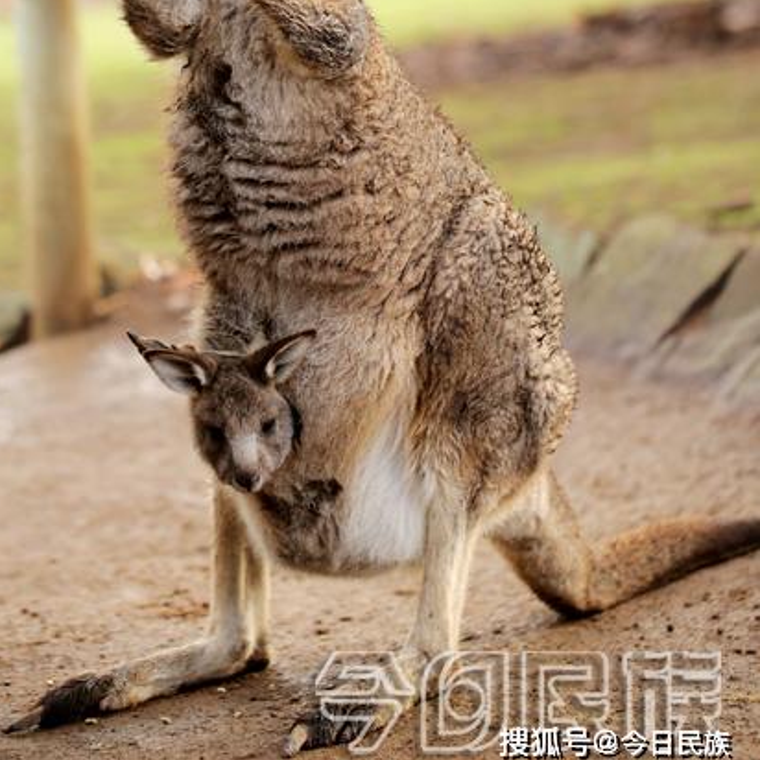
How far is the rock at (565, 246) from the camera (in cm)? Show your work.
Endpoints: (532, 214), (570, 286)
Physical size ~ 27.8 cm
Size in pixels = sqrt((570 - 532)**2 + (286 - 214)**2) = 81 px
Focal length ~ 1880 px
Depth = focal length * physical size / size in pixels = 1880 * 27.8 / 81 = 645.2 cm
